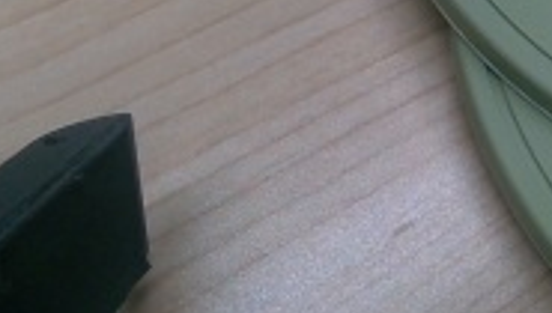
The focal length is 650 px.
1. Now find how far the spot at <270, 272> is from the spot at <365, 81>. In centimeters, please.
My estimate is 3.8 centimeters.
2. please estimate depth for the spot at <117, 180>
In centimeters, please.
8.4 centimeters from the camera.
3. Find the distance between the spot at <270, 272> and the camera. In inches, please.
Around 4.2 inches.
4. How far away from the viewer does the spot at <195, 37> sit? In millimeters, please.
It's 126 millimeters away.
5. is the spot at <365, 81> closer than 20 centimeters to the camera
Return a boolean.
true
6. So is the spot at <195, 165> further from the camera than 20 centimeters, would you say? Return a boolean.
false
